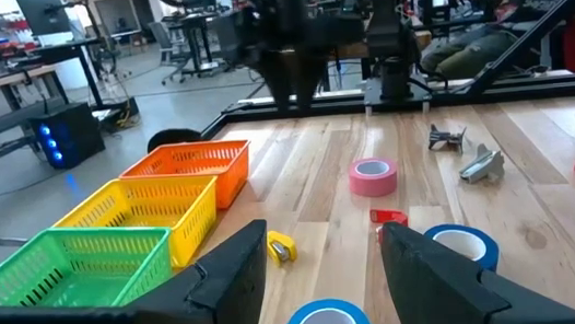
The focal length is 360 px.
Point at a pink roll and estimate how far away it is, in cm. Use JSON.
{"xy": [372, 171], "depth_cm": 46.3}
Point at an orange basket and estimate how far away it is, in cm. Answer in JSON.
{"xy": [207, 158], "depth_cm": 54.0}
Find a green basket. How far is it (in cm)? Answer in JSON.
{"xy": [87, 266], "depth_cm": 36.9}
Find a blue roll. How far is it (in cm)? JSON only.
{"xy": [328, 315], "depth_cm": 26.3}
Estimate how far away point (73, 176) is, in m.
3.02
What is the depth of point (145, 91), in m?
5.18
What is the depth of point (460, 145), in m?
0.52
